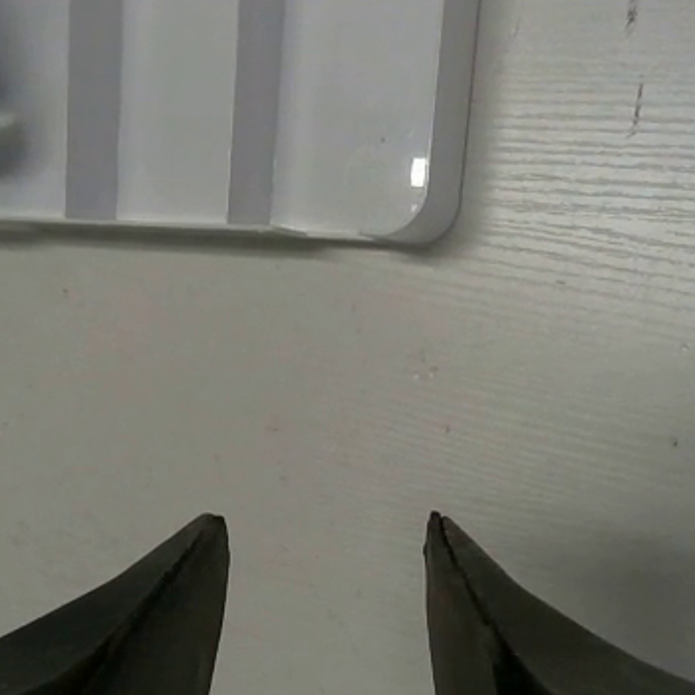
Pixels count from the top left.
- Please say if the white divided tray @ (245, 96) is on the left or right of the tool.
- I'm going with left.
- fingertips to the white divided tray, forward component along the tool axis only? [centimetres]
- Approximately 21.0 centimetres.
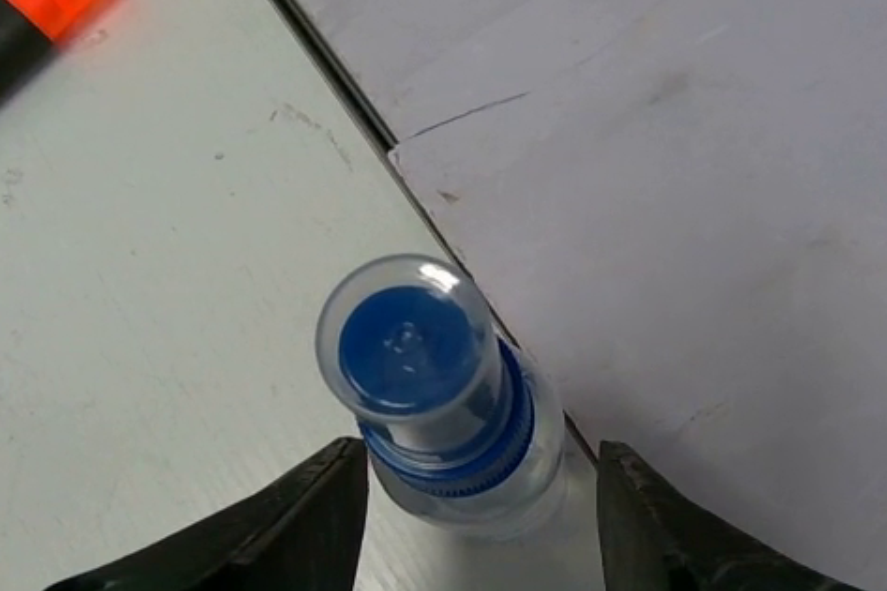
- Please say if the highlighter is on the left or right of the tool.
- I'm going with left.
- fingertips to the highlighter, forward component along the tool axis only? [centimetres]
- Approximately 14.9 centimetres.
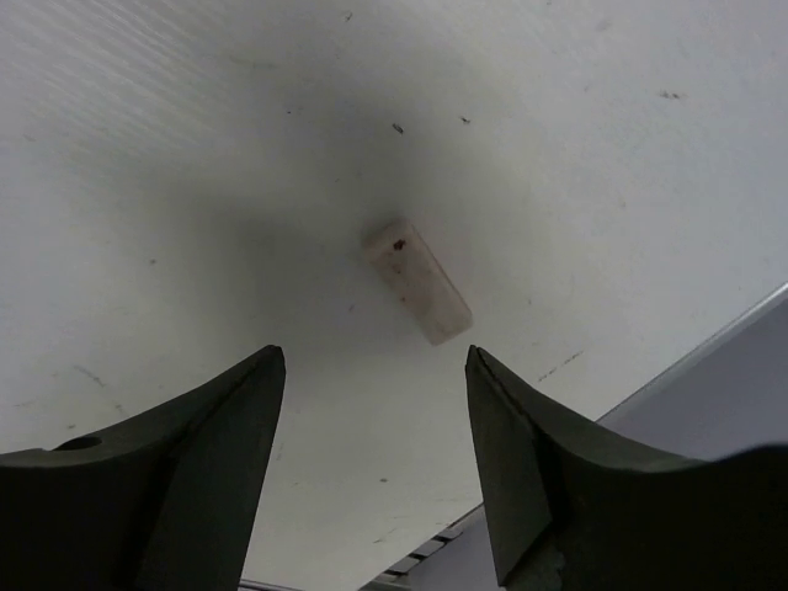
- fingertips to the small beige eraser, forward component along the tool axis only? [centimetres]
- Approximately 4.0 centimetres.
